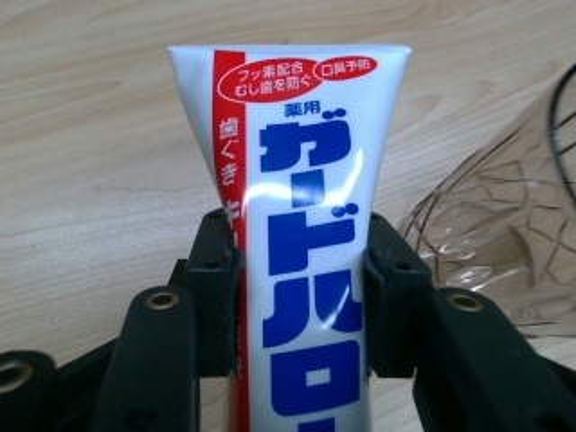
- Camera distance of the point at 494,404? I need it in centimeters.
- 5 cm
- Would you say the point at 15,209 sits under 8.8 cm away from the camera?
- No
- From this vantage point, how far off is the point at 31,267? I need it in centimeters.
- 16 cm
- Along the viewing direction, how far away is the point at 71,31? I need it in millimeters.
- 208 mm
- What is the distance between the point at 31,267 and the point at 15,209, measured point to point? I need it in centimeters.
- 3 cm
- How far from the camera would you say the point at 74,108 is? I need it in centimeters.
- 19 cm
